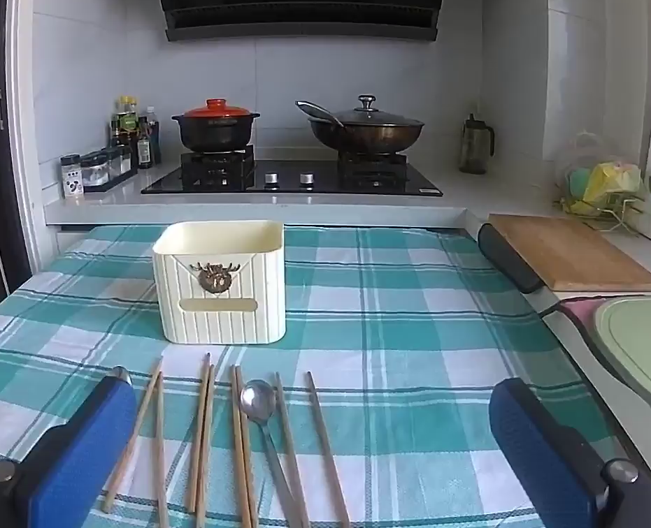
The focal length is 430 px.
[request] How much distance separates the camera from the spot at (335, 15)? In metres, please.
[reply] Maybe 1.182 m.
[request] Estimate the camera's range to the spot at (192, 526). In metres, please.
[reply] Maybe 0.284 m.
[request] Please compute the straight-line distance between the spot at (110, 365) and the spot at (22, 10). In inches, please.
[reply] My estimate is 33.9 in.
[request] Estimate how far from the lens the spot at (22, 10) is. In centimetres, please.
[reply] 67.9 cm.
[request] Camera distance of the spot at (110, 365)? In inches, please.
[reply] 18.6 in, roughly.
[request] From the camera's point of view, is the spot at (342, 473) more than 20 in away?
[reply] No.
